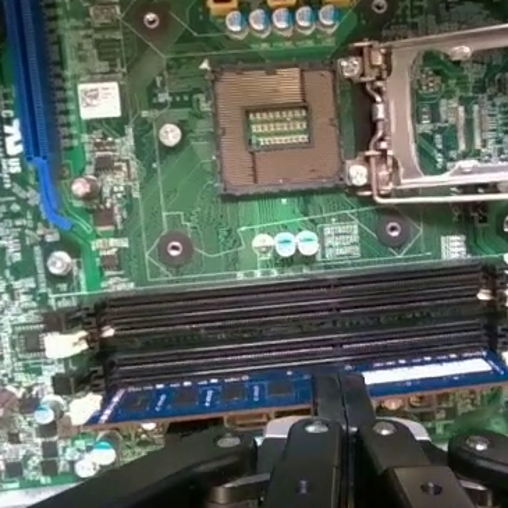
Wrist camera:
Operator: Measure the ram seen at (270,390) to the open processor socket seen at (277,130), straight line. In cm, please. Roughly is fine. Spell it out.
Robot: eight centimetres
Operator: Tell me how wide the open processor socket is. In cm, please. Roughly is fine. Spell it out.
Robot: four centimetres
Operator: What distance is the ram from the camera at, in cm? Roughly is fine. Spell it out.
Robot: seventeen centimetres
